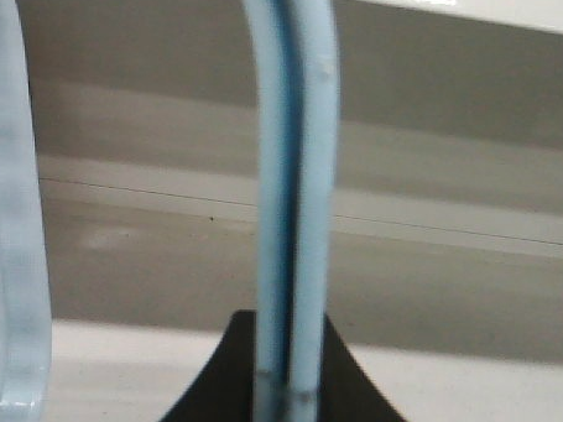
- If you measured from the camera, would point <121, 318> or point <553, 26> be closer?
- Point <553, 26>
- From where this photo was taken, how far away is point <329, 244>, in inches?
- 23.4 in
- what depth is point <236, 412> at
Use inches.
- 3.2 in
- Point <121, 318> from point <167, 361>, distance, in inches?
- 2.2 in
